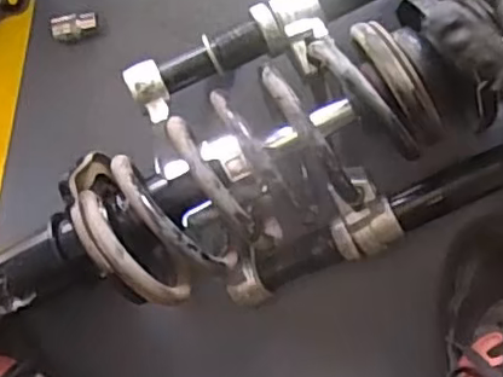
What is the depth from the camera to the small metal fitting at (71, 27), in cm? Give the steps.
Opposite edges: (50, 32), (99, 22)
Real size across the line of sight: about 4.3 cm
Apparent size = sqrt((99 - 50)^2 + (32 - 22)^2) = 50 px
Focal length: about 730 px
Depth = focal length * real size / apparent size = 730 * 4.3 / 50 = 62.8 cm
